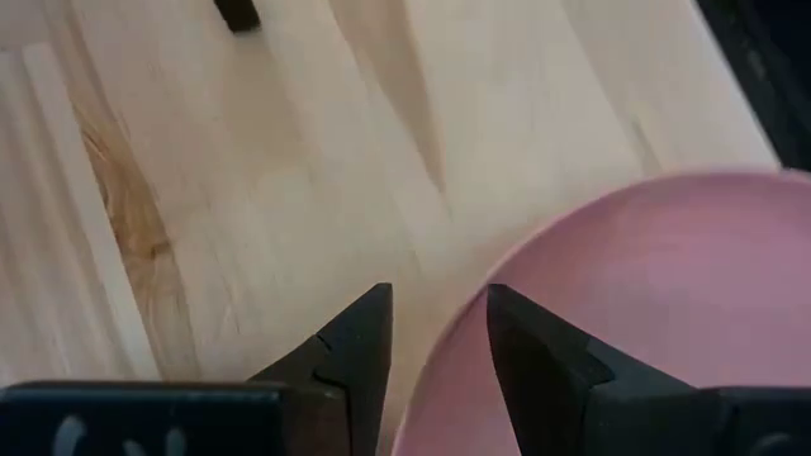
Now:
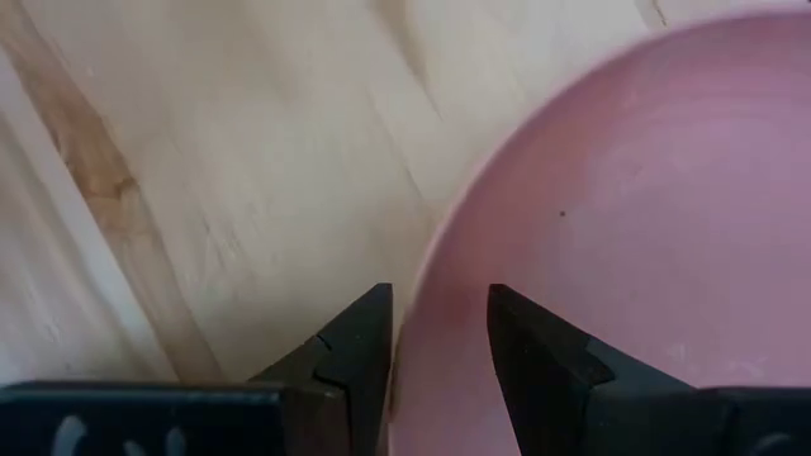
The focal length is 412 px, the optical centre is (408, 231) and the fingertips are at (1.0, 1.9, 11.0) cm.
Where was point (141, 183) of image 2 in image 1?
[175, 245]
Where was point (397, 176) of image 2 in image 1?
[407, 267]
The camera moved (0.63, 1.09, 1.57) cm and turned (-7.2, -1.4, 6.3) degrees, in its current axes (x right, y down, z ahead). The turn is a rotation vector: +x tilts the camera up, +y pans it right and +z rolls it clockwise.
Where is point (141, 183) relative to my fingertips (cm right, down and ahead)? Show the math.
Match in image 1: (175, 245)
Lens distortion: small
Without the rotation = (175, 245) rotated by (7.2, 1.4, -6.3) degrees = (188, 218)
Parallax in x = 188 - 141 = 47 px
Pixels from centre = 188 - 408 = -220 px
Depth = (focal length · move right - pixels from centre · move ahead) / parallax = (412 · 0.63 - (-220) · 1.57) / 47 = (259.56 - (-345.4)) / 47 = 604.96 / 47 = 12.9 cm
Right of the camera = (x - centre x) · depth / focal length = (141 - 408) · 12.9 / 412 = -8.4 cm
Down from the camera = (y - centre y) · depth / focal length = (183 - 231) · 12.9 / 412 = -1.5 cm
Offset = (right, down, depth) - fingertips = (-8.4, -1.5, 12.9) - (1.0, 1.9, 11.0) = (-9.4, -3.4, 1.9) cm
Between the fingers? no
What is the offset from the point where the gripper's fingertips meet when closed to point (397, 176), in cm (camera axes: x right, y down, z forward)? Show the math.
Match in image 1: (407, 267)
Lens distortion: small
Without the rotation = (407, 267) rotated by (7.2, 1.4, -6.3) degrees = (418, 215)
Parallax in y = 215 - 176 = 39 px
Pixels from centre = 215 - 231 = -16 px
Depth = (focal length · move down - pixels from centre · move ahead) / parallax = (412 · 1.09 - (-16) · 1.57) / 39 = (449.08 - (-25.12)) / 39 = 474.2 / 39 = 12.2 cm
Right of the camera = (x - centre x) · depth / focal length = (397 - 408) · 12.2 / 412 = -0.3 cm
Down from the camera = (y - centre y) · depth / focal length = (176 - 231) · 12.2 / 412 = -1.6 cm
Offset = (right, down, depth) - fingertips = (-0.3, -1.6, 12.2) - (1.0, 1.9, 11.0) = (-1.3, -3.5, 1.2) cm
Between the fingers? no
